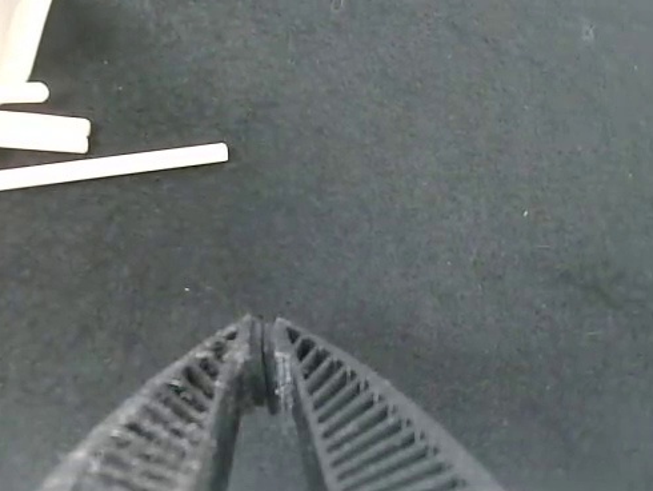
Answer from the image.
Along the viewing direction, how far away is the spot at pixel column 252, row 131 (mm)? about 196 millimetres
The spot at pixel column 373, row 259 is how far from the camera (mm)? about 188 millimetres
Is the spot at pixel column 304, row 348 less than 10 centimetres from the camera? no
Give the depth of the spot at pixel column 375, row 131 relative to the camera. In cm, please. about 20.6 centimetres
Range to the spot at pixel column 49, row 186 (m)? about 0.176 metres
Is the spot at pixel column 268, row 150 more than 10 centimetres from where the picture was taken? yes
